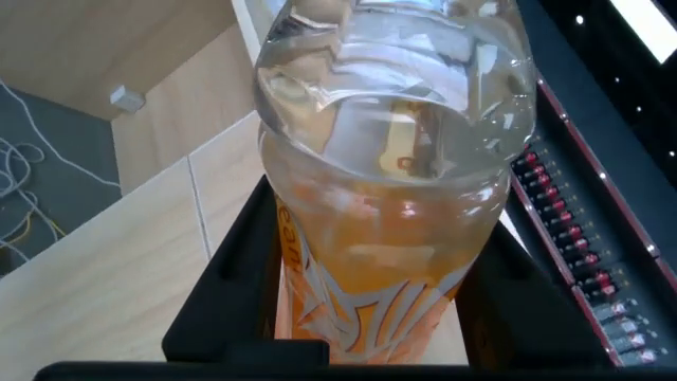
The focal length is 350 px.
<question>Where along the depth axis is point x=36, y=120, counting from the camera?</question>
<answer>1124 mm</answer>
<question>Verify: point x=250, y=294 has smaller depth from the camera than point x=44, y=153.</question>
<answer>yes</answer>
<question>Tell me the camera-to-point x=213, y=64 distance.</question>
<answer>1169 mm</answer>
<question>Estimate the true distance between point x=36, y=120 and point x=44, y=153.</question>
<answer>130 mm</answer>
